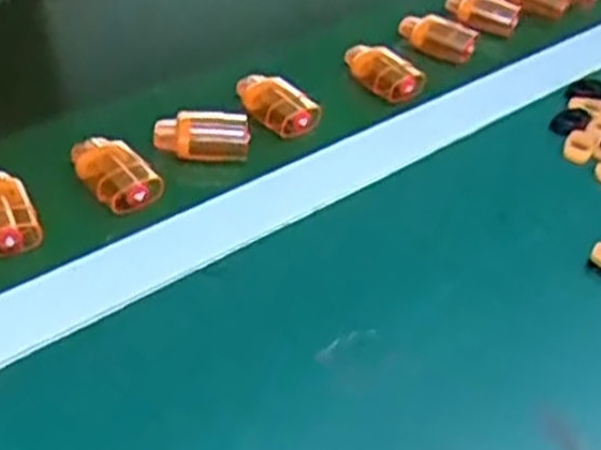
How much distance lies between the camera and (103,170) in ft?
1.654

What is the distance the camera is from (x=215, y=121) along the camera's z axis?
544 millimetres

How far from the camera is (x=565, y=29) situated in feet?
2.412

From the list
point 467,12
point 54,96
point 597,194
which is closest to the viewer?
point 597,194

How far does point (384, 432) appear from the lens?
1.619 ft

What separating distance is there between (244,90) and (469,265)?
0.194 m

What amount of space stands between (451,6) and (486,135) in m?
0.204

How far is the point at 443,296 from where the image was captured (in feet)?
1.680

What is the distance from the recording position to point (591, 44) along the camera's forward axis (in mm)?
755

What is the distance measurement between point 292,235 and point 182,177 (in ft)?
0.332

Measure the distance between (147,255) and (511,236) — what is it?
220 millimetres

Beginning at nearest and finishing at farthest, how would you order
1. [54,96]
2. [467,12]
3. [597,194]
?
[597,194] → [467,12] → [54,96]

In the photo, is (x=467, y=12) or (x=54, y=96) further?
(x=54, y=96)

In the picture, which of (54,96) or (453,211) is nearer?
(453,211)

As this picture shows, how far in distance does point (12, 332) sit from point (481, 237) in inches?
10.88

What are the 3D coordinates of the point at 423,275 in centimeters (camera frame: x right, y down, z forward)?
(7.3, 3.0, 51.5)

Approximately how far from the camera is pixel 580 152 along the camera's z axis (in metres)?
0.588

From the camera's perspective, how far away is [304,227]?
49.2 cm

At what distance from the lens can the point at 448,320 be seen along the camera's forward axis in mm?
509

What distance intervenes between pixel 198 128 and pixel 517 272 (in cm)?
21.5

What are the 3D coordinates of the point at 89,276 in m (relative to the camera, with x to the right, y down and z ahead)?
(-0.112, 0.028, 0.454)

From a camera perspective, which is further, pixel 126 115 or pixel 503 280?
pixel 126 115

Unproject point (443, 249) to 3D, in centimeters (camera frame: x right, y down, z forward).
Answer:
(8.6, 1.5, 52.1)
